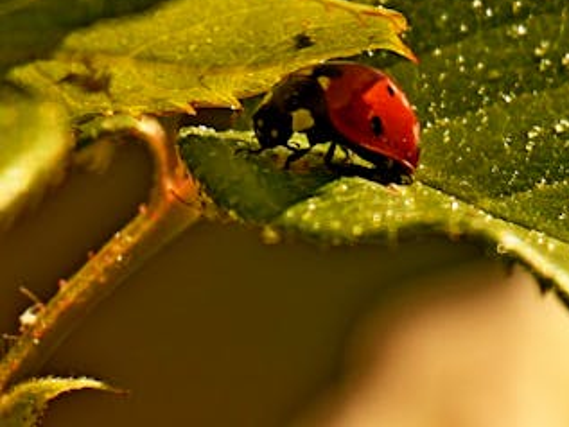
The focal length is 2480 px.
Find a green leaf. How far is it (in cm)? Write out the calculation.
Pixel: (207, 47)
Opposite edges: (13, 79), (397, 15)
Apparent span = √((397 - 13)² + (79 - 15)²) = 389 px
Actual span ≈ 1.4 cm
Depth = focal length · actual span / apparent span = 2480 · 1.4 / 389 = 8.9 cm
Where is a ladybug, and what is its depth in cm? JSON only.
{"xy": [343, 117], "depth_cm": 10.2}
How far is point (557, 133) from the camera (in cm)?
9.7
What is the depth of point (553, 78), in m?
0.099
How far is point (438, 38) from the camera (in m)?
0.101
